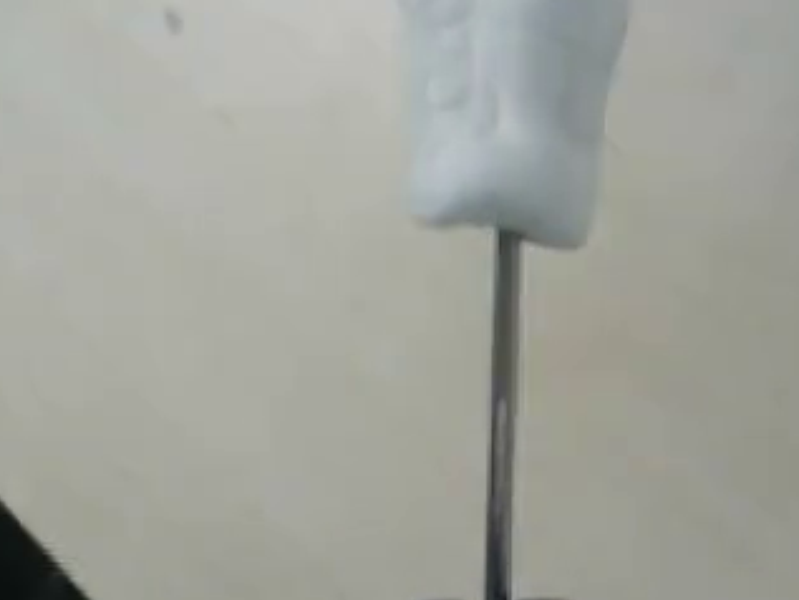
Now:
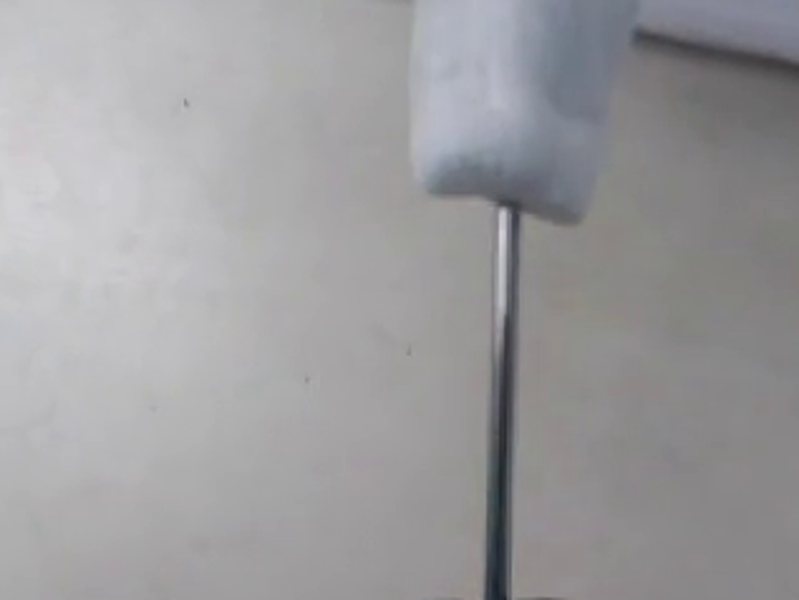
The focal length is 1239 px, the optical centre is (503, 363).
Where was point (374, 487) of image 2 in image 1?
out of view
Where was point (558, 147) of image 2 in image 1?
moved
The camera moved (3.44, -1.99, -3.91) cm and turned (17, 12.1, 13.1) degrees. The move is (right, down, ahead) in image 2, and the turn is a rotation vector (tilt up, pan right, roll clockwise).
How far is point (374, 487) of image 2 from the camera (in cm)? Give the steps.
In image 1: out of view, so can't triangulate
Depth by eye ~ 22.7 cm
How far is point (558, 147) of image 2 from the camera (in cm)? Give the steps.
In image 1: it moved, so can't triangulate
Depth by eye ~ 10.5 cm
